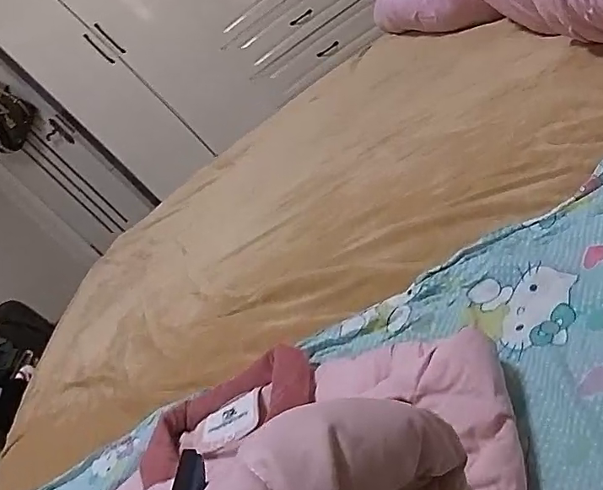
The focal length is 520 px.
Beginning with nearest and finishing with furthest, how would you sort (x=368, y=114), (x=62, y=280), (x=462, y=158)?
(x=462, y=158)
(x=368, y=114)
(x=62, y=280)

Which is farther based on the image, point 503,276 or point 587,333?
point 503,276

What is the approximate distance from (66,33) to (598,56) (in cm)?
242.5

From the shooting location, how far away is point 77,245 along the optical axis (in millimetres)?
3447

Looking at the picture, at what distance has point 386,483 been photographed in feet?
0.311

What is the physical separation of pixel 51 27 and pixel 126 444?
2361 millimetres

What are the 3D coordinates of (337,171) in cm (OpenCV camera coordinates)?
(6.8, -13.8, 96.2)

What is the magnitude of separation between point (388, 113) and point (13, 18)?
2216mm

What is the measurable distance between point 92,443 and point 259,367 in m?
0.391

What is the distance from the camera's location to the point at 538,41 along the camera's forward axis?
0.849 meters

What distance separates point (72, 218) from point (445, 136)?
311.8 cm

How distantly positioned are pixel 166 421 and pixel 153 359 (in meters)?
0.281

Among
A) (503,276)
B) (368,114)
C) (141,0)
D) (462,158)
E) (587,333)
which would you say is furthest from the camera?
(141,0)

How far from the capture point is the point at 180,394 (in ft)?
2.257

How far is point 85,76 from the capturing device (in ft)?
7.913

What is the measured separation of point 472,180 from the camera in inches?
25.44

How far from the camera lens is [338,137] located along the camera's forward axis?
43.38 inches

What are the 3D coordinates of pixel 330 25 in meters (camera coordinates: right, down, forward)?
(0.160, -1.103, 2.424)

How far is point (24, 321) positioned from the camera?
7.244ft

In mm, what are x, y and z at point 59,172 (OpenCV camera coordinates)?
(-1525, -516, 3047)

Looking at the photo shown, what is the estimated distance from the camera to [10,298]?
2.708 m

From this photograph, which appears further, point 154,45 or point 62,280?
point 62,280
